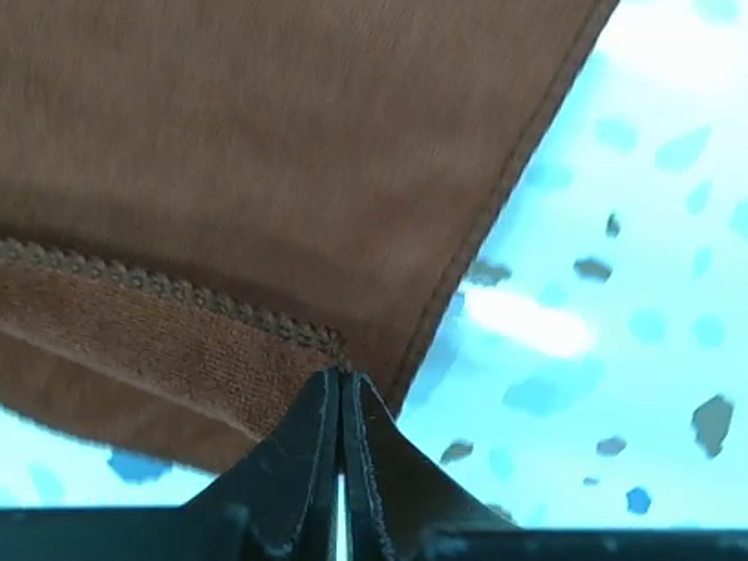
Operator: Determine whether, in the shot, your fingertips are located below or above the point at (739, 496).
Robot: Above
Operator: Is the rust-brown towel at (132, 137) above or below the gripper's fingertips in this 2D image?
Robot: Above
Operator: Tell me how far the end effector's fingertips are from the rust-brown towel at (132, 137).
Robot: Roughly 8.7 cm
